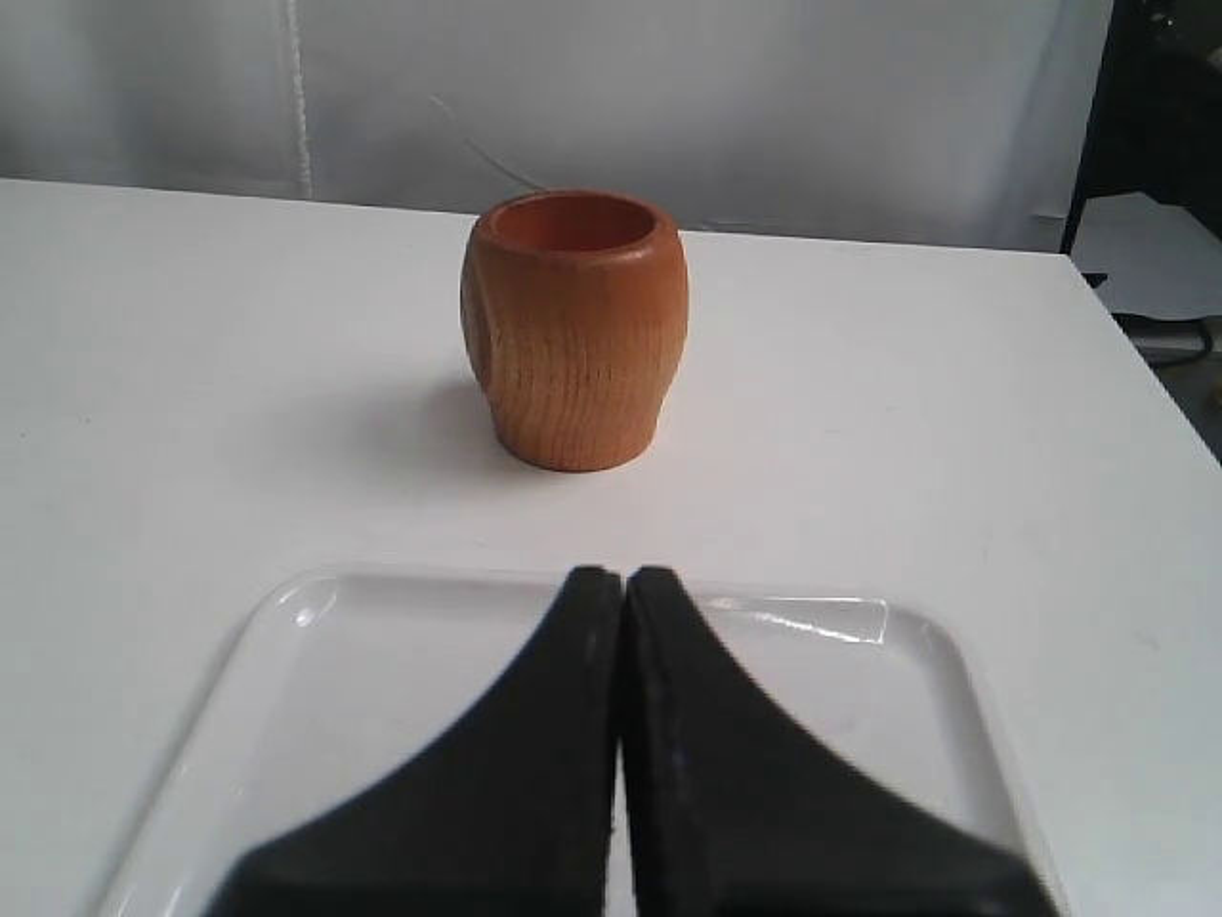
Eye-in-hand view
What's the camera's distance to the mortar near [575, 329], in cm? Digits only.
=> 39.0
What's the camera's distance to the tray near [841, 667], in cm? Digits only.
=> 34.9
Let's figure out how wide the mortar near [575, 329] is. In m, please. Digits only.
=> 0.100
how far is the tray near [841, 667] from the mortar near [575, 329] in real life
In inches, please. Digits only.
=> 6.6
